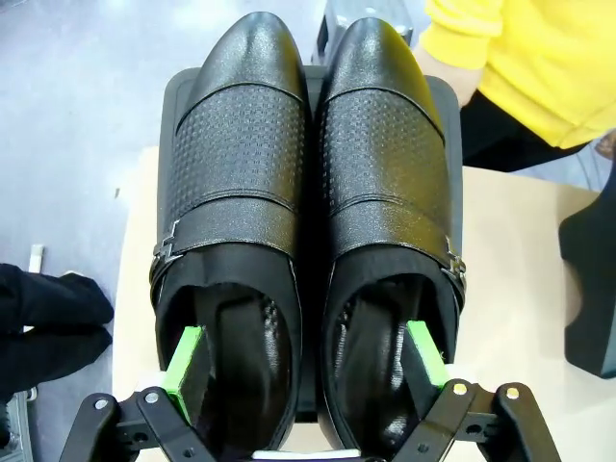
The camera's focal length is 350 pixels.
Camera distance of the spot at (526, 332)?
Answer:
12.2 inches
Camera distance of the spot at (551, 323)?
Answer:
12.3 inches
Camera distance of the spot at (58, 195)?
Answer:
49.0 inches
Camera distance of the spot at (332, 103)?
Answer:
7.1 inches
Camera distance of the spot at (89, 373)?
Answer:
42.7 inches
Camera distance of the spot at (512, 251)?
Answer:
13.0 inches
Range to the spot at (388, 208)?
Answer:
5.7 inches
Please compute the straight-line distance between the spot at (332, 103) and the spot at (89, 373).
Answer:
54.3 inches
